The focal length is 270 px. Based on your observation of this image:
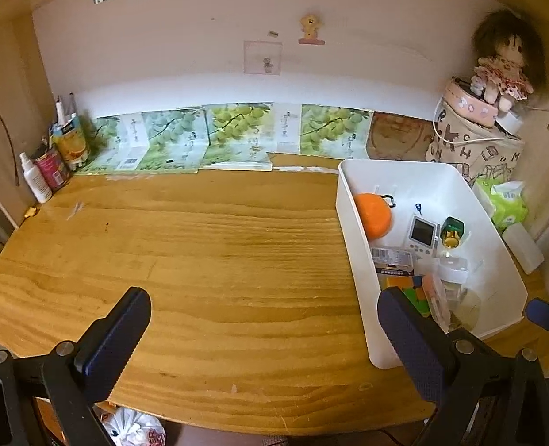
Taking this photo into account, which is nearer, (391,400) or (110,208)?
(391,400)

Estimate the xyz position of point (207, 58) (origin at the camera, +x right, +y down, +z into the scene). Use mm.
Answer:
(-127, -319, 446)

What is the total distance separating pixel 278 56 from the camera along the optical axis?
443 millimetres

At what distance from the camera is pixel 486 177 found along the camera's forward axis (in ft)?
1.43

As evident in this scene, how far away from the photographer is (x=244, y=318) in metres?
0.33

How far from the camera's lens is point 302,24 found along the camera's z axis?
1.286 ft

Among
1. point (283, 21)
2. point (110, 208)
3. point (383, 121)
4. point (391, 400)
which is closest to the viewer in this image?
point (391, 400)

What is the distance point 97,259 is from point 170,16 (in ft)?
1.52

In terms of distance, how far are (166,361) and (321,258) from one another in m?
0.26

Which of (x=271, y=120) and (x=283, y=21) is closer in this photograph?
(x=283, y=21)

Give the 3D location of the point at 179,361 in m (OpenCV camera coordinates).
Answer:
(-0.113, 0.170, 0.287)

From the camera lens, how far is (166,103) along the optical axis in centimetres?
51.5

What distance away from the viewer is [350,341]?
0.31 m

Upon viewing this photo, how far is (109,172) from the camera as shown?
1.747ft

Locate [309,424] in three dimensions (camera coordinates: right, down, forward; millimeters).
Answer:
(42, 224, 241)

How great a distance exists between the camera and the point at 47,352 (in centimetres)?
25.9

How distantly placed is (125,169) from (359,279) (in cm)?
52.5

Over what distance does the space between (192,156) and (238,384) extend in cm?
46.1

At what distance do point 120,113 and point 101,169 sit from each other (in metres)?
0.14

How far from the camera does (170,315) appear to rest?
0.33 metres

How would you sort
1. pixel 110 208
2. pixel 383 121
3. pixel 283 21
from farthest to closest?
pixel 383 121 > pixel 110 208 > pixel 283 21

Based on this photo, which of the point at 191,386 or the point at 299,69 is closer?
the point at 191,386

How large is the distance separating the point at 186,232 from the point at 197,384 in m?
0.24
